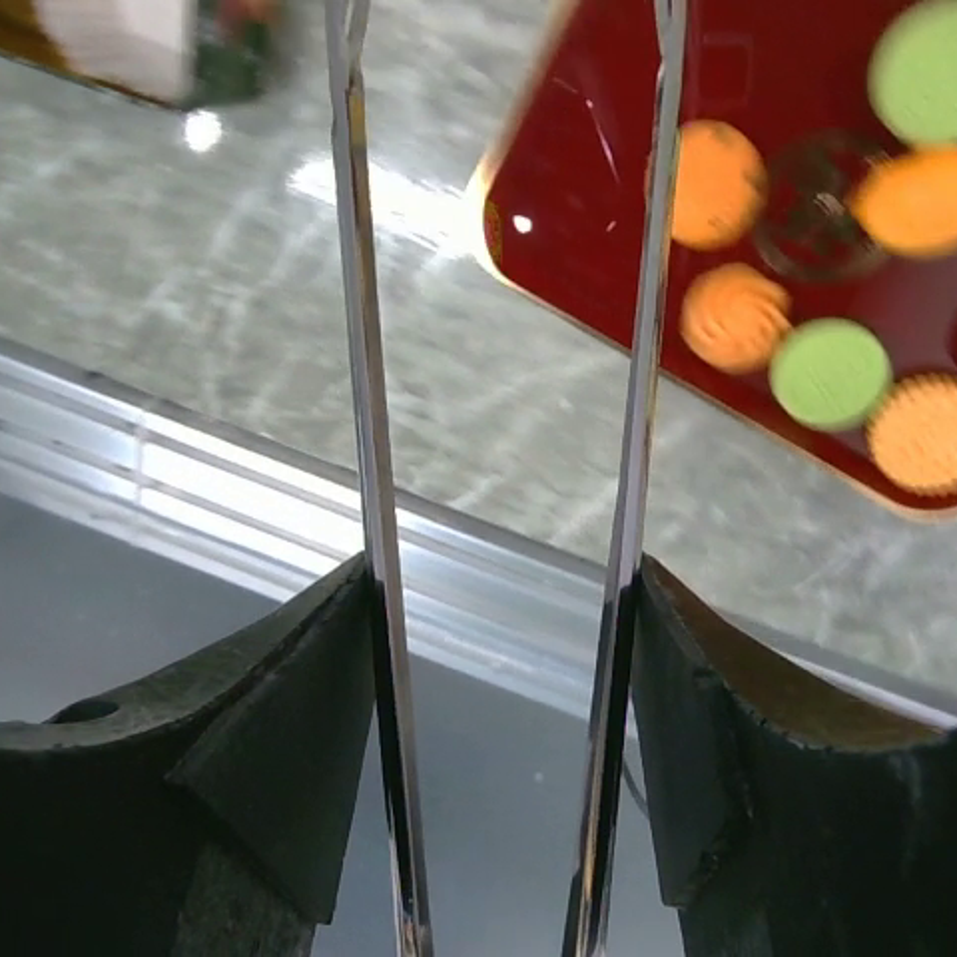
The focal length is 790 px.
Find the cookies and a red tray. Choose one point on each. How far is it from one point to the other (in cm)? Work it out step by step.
Cookies: pixel (832, 373), depth ≈ 31.2 cm
Red tray: pixel (577, 152), depth ≈ 30.2 cm
Offset across the image ≈ 13.2 cm
Depth offset = 31.2 - 30.2 = 1.0 cm
Total distance = sqrt(offset across the image^2 + depth offset^2) = sqrt(13.2^2 + 1.0^2) = 13.2 cm
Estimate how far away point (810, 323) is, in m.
0.311
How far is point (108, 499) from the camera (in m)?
0.433
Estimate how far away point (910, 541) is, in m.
0.351
